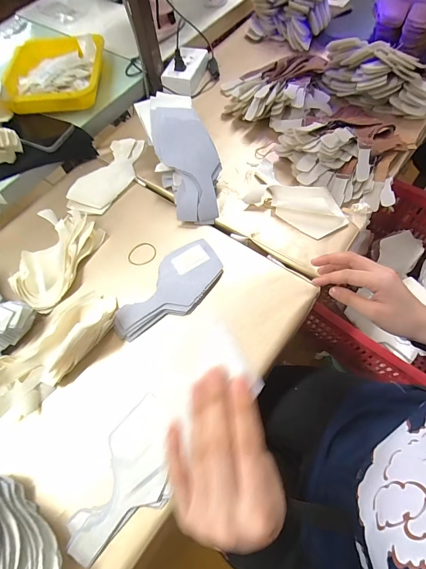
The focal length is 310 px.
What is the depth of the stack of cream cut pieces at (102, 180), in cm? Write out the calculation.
Edges: (143, 140), (76, 210)
Real size ≈ 18.5 cm
Size in the image = √((143 − 76)² + (210 − 140)²) = 97 px
Distance = focal length × real size ÷ size in the image = 310 × 18.5 ÷ 97 = 59.1 cm
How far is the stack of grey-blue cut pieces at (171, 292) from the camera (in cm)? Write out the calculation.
Edges: (210, 246), (125, 341)
Real size ≈ 19.6 cm
Size in the image = √((210 − 125)² + (341 − 246)²) = 127 px
Distance = focal length × real size ÷ size in the image = 310 × 19.6 ÷ 127 = 47.8 cm
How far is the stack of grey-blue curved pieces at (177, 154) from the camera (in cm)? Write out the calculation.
Edges: (161, 93), (212, 224)
Real size ≈ 25.1 cm
Size in the image = √((212 − 161)² + (224 − 93)²) = 141 px
Distance = focal length × real size ÷ size in the image = 310 × 25.1 ÷ 141 = 55.2 cm
